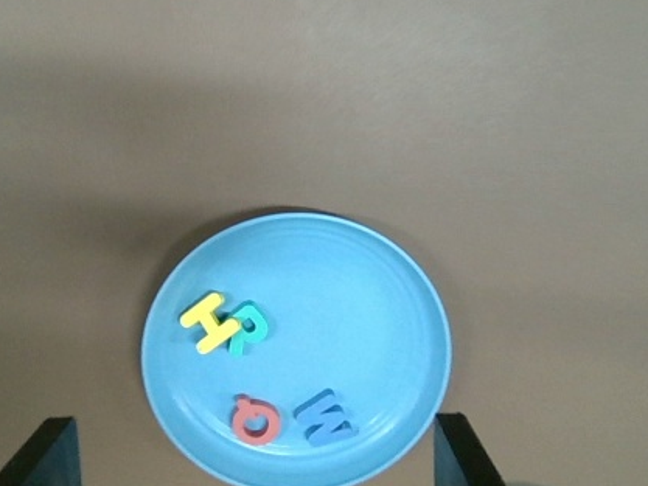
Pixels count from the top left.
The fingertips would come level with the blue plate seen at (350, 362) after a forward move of 24 centimetres.
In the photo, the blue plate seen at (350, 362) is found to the right of the gripper.
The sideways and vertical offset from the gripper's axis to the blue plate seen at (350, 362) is 5 centimetres right and 8 centimetres down.
